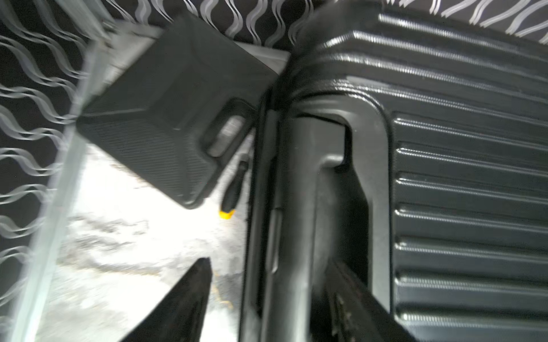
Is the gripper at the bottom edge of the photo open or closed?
The gripper is open.
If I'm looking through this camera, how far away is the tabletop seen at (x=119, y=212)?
About 280 mm.
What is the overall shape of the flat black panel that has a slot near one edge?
Roughly square
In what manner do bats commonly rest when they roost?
Bats commonly rest by hanging upside down by their feet.
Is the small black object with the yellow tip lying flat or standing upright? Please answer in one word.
Flat
